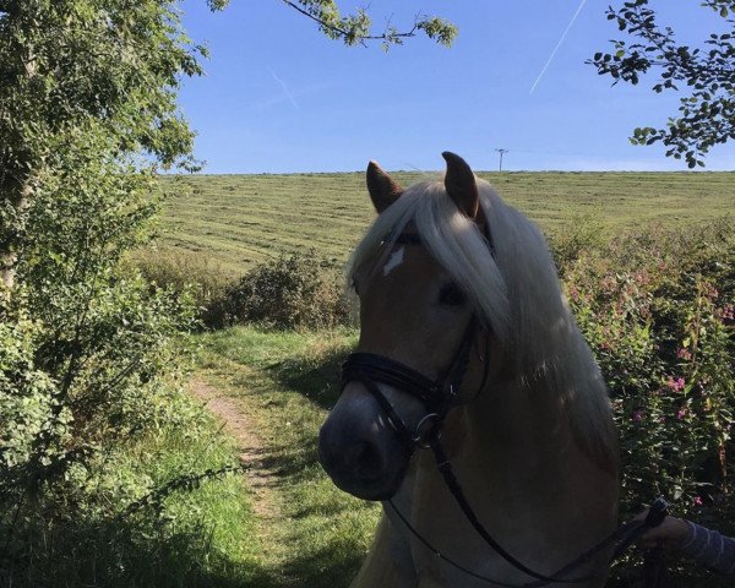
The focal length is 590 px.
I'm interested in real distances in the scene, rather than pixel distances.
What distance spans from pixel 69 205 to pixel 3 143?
195 cm

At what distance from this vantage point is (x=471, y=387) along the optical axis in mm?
1760

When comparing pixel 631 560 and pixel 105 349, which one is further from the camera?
pixel 105 349

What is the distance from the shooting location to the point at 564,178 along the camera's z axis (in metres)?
56.5

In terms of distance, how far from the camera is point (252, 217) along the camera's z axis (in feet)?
145

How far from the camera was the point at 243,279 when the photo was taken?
18.2 meters

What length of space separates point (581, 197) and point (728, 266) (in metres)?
41.3

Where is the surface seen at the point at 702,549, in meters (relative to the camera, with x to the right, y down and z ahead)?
(1.14, 0.87, 2.00)

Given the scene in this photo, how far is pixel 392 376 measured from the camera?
1603mm

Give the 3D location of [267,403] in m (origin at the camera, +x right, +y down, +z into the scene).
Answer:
(-1.68, 1.85, 9.93)

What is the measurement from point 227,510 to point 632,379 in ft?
12.7

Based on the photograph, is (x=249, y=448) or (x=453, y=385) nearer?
(x=453, y=385)

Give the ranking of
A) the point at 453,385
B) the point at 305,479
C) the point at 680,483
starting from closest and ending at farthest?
the point at 453,385 → the point at 680,483 → the point at 305,479

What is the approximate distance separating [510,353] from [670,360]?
111 inches

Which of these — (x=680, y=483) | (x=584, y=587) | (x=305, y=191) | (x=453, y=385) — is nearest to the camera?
(x=453, y=385)

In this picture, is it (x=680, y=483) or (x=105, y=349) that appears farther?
(x=105, y=349)

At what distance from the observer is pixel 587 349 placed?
84.0 inches

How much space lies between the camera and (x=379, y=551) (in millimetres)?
2980

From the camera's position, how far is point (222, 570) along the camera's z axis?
4.54m

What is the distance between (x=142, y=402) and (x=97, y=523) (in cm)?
127

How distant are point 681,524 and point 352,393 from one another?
1.30 metres

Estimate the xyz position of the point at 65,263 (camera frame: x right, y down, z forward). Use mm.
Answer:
(-2547, -253, 4969)

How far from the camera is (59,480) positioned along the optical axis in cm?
441
